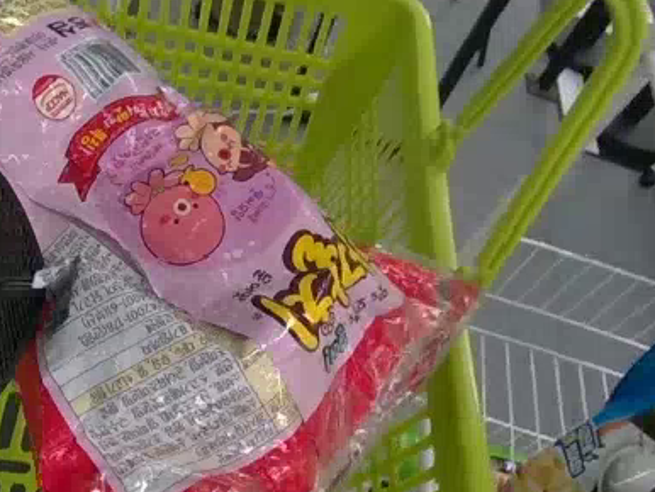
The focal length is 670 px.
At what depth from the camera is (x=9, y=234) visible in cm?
16.1

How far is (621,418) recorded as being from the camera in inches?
18.26

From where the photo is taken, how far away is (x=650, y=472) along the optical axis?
41.8 centimetres

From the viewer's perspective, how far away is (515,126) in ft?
6.76

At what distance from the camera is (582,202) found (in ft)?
6.38

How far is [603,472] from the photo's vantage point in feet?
1.45
